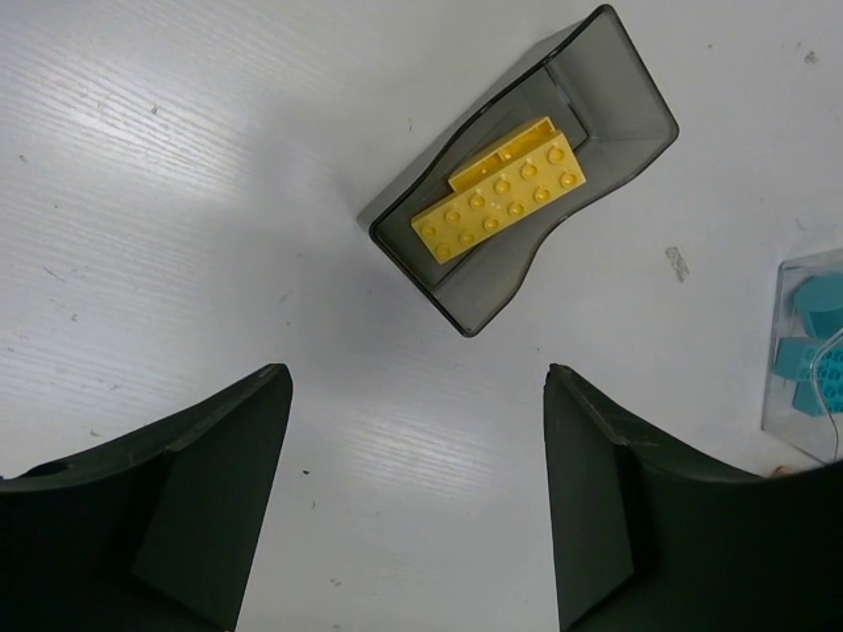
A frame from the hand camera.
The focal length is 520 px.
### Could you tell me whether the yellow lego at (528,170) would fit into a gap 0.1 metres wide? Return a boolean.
true

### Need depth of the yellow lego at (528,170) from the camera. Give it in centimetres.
roughly 27.9 centimetres

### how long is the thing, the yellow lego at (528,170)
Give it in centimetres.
roughly 9.4 centimetres

